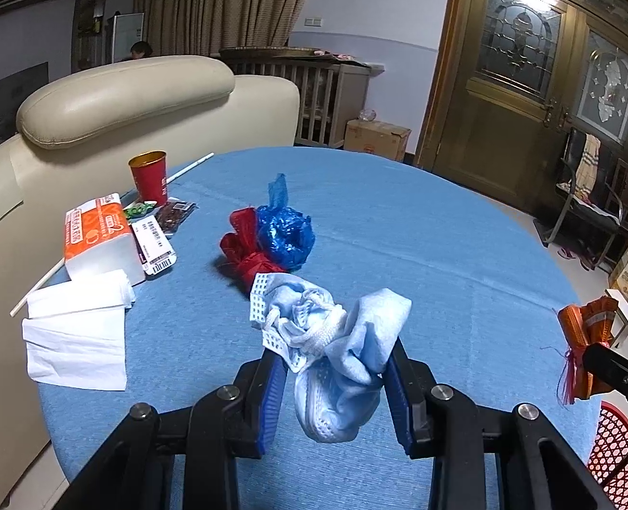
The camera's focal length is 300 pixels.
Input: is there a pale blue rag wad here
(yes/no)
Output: Yes.
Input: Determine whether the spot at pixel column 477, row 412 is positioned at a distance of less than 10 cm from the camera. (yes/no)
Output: Yes.
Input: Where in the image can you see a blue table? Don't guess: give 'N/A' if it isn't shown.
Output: column 428, row 229
